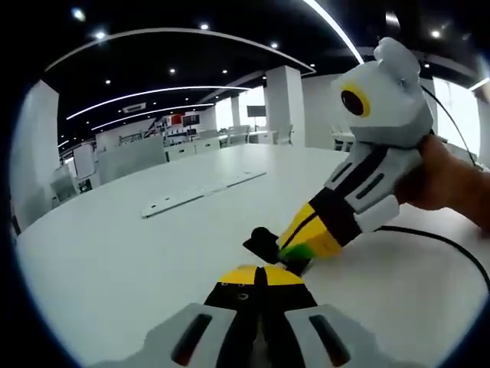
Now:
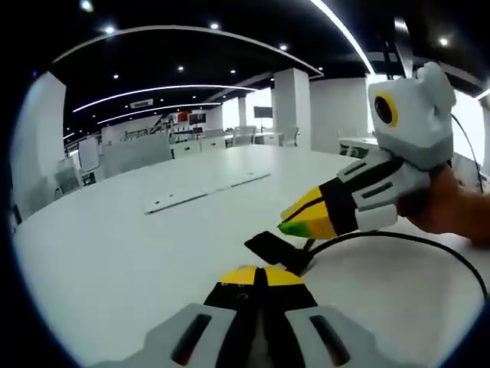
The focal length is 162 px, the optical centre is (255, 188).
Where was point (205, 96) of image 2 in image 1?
[198, 98]
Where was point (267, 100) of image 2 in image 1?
[260, 98]
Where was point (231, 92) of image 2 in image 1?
[224, 92]
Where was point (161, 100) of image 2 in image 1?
[154, 103]
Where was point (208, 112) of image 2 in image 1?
[201, 113]
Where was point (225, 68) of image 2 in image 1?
[217, 69]
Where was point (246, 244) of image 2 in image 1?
[244, 244]
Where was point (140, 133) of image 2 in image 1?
[134, 137]
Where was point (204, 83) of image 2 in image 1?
[196, 85]
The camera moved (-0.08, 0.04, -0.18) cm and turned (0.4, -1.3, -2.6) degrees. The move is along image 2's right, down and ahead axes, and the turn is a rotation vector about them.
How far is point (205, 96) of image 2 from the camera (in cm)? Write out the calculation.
Same point in image 1: (198, 98)
Lens distortion: too large to triangulate
Depth ≈ 593.9 cm
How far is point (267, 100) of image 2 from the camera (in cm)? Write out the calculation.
Same point in image 1: (260, 98)
Lens distortion: too large to triangulate
Depth ≈ 554.8 cm
